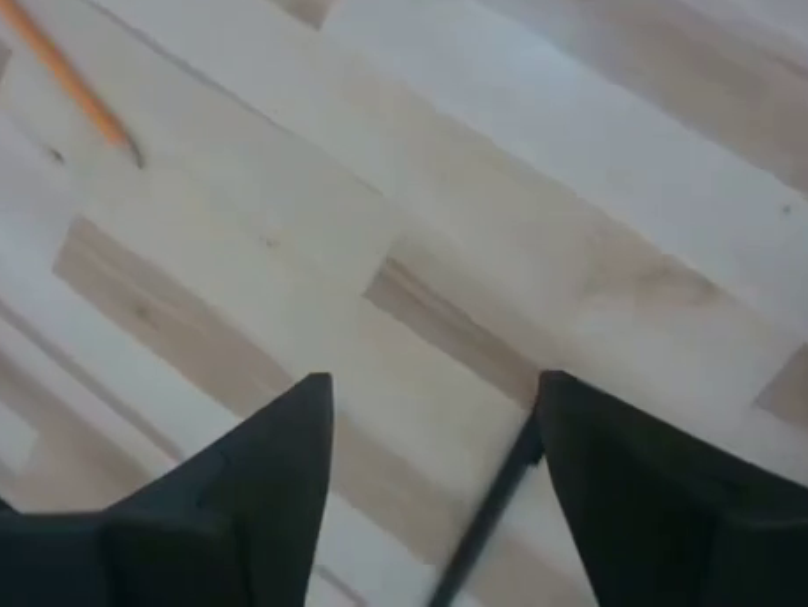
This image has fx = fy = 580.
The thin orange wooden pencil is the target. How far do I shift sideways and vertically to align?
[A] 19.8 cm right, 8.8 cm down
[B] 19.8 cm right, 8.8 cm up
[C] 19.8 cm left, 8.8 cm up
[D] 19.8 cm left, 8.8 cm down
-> C
